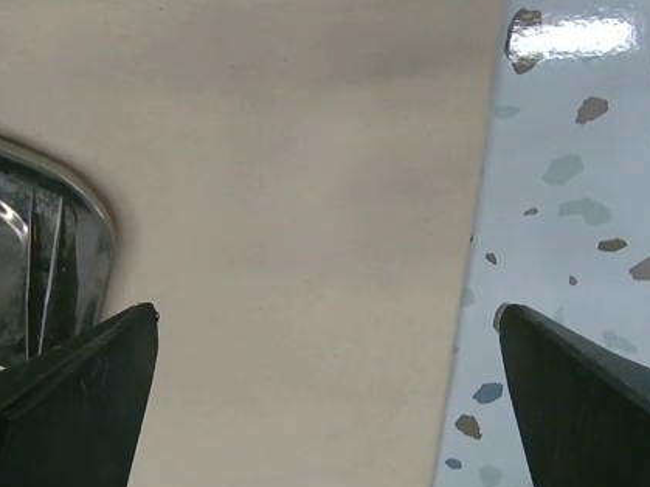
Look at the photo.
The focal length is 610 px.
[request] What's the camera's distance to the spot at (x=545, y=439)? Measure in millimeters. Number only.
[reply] 118
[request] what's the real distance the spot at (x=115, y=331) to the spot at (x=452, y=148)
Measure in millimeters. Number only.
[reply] 139
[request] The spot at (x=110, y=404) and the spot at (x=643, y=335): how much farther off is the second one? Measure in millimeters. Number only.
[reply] 140
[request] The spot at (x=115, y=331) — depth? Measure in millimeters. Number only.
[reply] 123
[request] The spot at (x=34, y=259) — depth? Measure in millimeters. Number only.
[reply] 266
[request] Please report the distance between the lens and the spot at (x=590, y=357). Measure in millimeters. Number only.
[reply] 104
